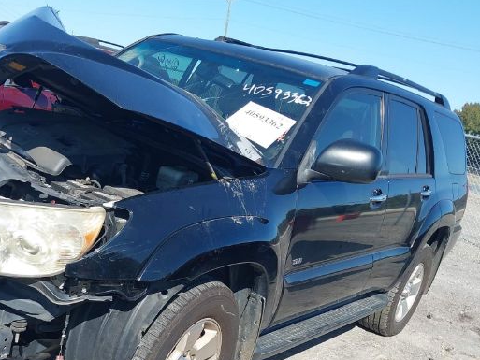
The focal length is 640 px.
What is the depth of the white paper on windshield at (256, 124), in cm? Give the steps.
Opposite edges: (226, 119), (296, 121)
Physical size ≈ 38.8 cm
Size in the image = √((296 − 226)² + (121 − 119)²) = 70 px
Depth = focal length × physical size / size in the image = 640 × 38.8 / 70 = 354.7 cm
